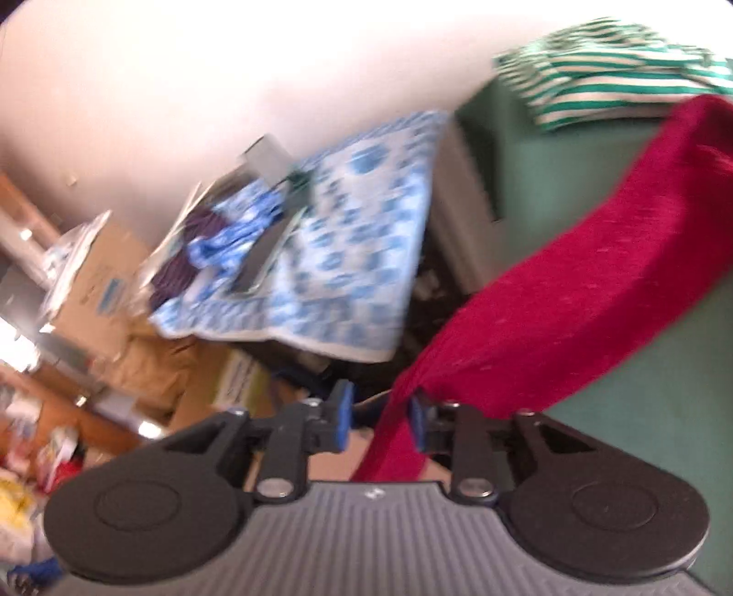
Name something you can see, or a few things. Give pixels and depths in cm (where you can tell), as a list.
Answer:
- green-and-white striped garment [609,78]: 24.6 cm
- blue patterned cloth [358,257]: 39.4 cm
- red garment [573,284]

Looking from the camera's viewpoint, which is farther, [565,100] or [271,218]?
[271,218]

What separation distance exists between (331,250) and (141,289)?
0.468 metres

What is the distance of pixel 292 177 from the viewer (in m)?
0.559

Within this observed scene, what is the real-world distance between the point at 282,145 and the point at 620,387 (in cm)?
76.5

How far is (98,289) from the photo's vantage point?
65.3 centimetres

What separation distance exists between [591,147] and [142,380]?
1008 mm

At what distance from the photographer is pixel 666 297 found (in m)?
0.172

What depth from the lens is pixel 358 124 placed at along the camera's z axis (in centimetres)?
63.2

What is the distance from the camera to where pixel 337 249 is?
16.45 inches

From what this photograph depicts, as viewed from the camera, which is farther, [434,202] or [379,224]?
[434,202]

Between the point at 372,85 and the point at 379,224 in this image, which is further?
the point at 372,85

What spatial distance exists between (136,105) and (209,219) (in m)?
0.471

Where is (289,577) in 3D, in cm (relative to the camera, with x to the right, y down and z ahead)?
(-1.4, 4.0, 3.8)

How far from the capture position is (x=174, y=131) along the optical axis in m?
0.667

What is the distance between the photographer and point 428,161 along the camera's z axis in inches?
18.13

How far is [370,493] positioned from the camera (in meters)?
0.060

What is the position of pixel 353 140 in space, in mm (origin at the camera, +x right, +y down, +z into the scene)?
(-51, -311, 588)
